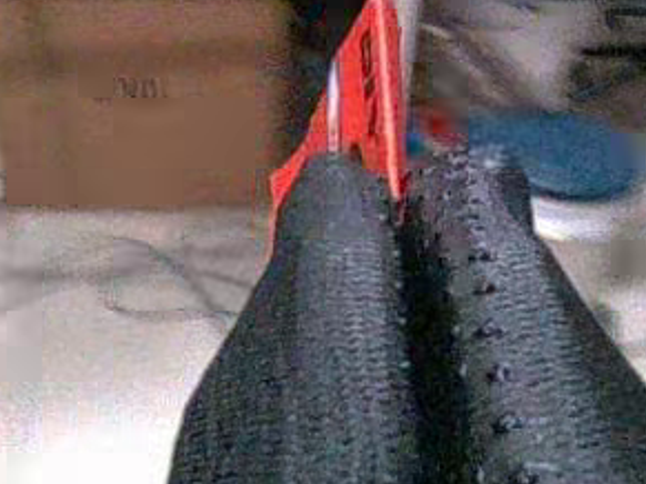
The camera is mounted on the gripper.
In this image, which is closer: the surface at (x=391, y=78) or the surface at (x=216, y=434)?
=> The surface at (x=216, y=434).
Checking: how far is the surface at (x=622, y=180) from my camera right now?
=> 121.7 centimetres.
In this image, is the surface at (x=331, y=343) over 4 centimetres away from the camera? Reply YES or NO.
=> YES.
